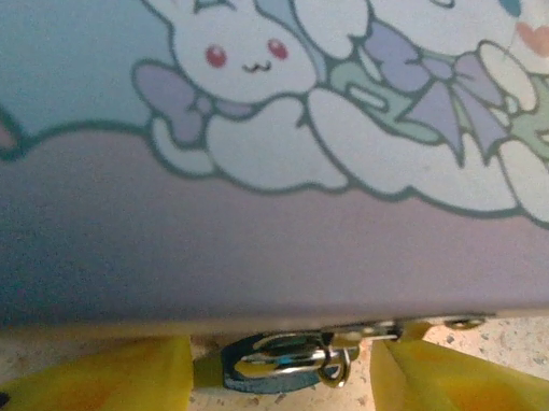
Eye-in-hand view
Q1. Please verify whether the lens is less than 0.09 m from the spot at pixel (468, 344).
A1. No

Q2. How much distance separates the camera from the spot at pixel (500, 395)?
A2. 0.068 m

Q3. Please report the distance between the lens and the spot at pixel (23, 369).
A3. 0.087 m

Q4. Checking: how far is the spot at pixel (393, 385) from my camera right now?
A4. 0.077 m

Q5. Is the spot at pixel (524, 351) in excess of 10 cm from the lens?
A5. Yes

